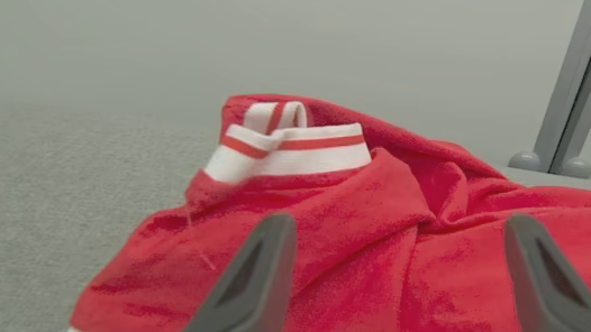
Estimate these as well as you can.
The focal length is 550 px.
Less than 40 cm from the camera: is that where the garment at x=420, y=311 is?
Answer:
Yes.
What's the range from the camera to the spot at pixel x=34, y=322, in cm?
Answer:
22.9 cm.
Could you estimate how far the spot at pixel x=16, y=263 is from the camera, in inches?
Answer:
10.2 in.
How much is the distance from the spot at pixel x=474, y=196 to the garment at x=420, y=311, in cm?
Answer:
8.1 cm.
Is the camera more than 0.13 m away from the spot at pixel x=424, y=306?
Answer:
Yes.
